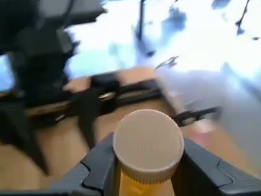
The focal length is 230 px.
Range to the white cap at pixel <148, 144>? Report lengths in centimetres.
8.3 centimetres
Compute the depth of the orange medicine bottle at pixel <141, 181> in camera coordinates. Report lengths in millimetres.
84 millimetres
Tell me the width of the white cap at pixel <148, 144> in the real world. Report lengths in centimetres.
2.5 centimetres
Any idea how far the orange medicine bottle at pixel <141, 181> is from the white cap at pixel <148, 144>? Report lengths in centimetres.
1.4 centimetres
